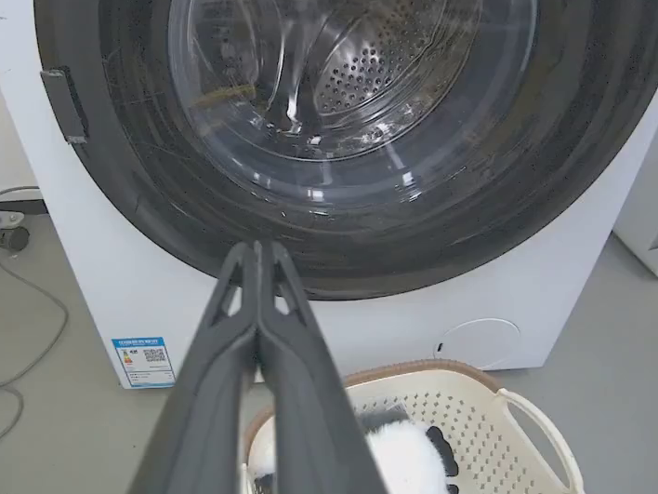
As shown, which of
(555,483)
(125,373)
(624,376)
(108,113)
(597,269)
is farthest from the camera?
(597,269)

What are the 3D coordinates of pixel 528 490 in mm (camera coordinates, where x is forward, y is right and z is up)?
(485, 198, -244)

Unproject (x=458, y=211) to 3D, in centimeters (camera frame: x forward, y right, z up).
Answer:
(45.4, 12.2, 3.4)

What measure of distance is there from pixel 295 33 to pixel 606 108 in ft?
0.879

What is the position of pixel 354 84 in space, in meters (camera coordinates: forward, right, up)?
(0.437, 0.024, 0.156)

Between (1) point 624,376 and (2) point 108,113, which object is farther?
(1) point 624,376

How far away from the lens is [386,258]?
0.468 meters

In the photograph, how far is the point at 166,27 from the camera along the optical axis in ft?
1.148

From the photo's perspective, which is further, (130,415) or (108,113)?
(130,415)

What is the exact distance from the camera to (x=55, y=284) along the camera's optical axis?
2.740 ft

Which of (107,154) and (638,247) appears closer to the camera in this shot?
(107,154)

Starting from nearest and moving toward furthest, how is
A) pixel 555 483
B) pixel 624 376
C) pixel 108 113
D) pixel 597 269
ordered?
pixel 108 113
pixel 555 483
pixel 624 376
pixel 597 269

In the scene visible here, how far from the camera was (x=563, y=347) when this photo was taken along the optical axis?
754 mm

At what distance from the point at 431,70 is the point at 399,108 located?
0.148 ft

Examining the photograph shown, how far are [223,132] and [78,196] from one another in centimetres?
15.9

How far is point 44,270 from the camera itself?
2.840 feet

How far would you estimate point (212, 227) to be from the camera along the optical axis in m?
0.437

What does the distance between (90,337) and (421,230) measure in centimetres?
59.0

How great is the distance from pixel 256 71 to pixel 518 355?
51.6 cm

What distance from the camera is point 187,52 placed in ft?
1.228

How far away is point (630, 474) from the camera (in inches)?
23.80

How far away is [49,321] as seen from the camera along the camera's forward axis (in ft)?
2.509

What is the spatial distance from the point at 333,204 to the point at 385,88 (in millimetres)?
125
